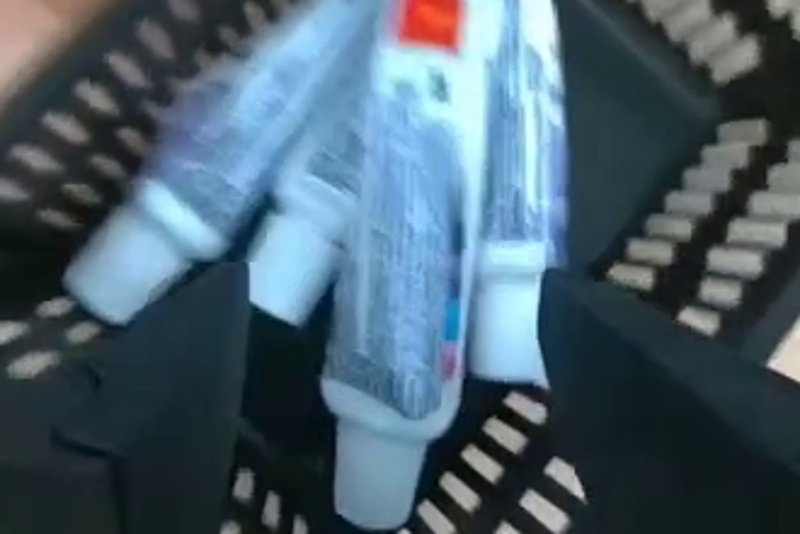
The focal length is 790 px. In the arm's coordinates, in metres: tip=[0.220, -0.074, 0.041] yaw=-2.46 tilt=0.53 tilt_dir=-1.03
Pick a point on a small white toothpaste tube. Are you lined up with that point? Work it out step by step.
Small white toothpaste tube: pixel (393, 377)
Spot straight below the gripper: (382, 293)
Gap right in the picture ≈ 0.004 m
Gap up in the picture ≈ -0.015 m
Picture right, in the arm's axes = (cos(yaw), sin(yaw)) = (cos(-2.46), sin(-2.46)) = (-0.777, -0.630)
Picture up, in the arm's axes = (-sin(yaw), cos(yaw)) = (0.630, -0.777)
Move = gap right * picture right + gap up * picture up = 0.004 * (-0.777, -0.630) + (-0.015) * (0.630, -0.777) = (-0.013, 0.009) m
Goal = tip + move = (0.220, -0.074) + (-0.013, 0.009) = (0.207, -0.065) m
Length of the move = sqrt((-0.013)^2 + 0.009^2) = 0.016 m
Lined up (within 0.02 m)? 0.016 < 0.02, so yes
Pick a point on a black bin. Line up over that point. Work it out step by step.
Black bin: pixel (769, 54)
Spot straight below the gripper: (382, 293)
Gap right in the picture ≈ 0.086 m
Gap up in the picture ≈ 0.050 m
Picture right, in the arm's axes = (cos(yaw), sin(yaw)) = (cos(-2.46), sin(-2.46)) = (-0.777, -0.630)
Picture up, in the arm's axes = (-sin(yaw), cos(yaw)) = (0.630, -0.777)
Move = gap right * picture right + gap up * picture up = 0.086 * (-0.777, -0.630) + 0.050 * (0.630, -0.777) = (-0.035, -0.093) m
Goal = tip + move = (0.220, -0.074) + (-0.035, -0.093) = (0.185, -0.167) m
Length of the move = sqrt((-0.035)^2 + (-0.093)^2) = 0.099 m
Lined up before the move (within 0.02 m)? 0.099 >= 0.02, so no
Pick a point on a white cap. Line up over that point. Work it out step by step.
White cap: pixel (376, 457)
Spot straight below the gripper: (382, 293)
Gap right in the picture ≈ 0.001 m
Gap up in the picture ≈ -0.029 m
Picture right, in the arm's axes = (cos(yaw), sin(yaw)) = (cos(-2.46), sin(-2.46)) = (-0.777, -0.630)
Picture up, in the arm's axes = (-sin(yaw), cos(yaw)) = (0.630, -0.777)
Move = gap right * picture right + gap up * picture up = 0.001 * (-0.777, -0.630) + (-0.029) * (0.630, -0.777) = (-0.019, 0.022) m
Goal = tip + move = (0.220, -0.074) + (-0.019, 0.022) = (0.201, -0.052) m
Length of the move = sqrt((-0.019)^2 + 0.022^2) = 0.029 m
Lined up before the move (within 0.02 m)? 0.029 >= 0.02, so no
